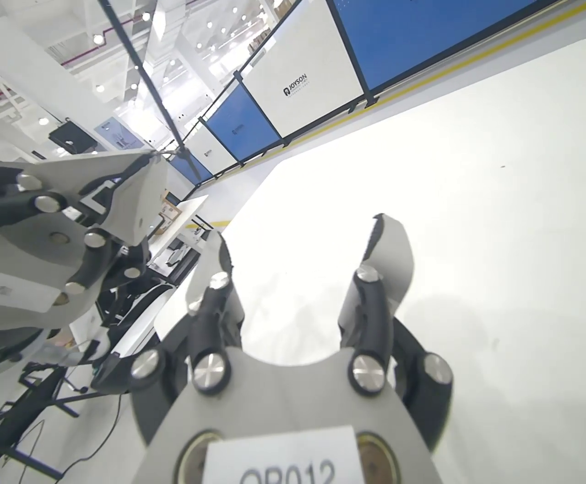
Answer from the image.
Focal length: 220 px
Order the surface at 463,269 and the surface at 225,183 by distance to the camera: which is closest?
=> the surface at 463,269
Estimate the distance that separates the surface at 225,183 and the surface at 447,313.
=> 3627 mm
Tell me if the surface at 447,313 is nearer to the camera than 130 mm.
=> no
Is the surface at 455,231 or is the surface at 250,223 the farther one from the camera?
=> the surface at 250,223
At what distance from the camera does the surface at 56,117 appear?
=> 3520 mm
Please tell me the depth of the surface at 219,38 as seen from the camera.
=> 4713 mm
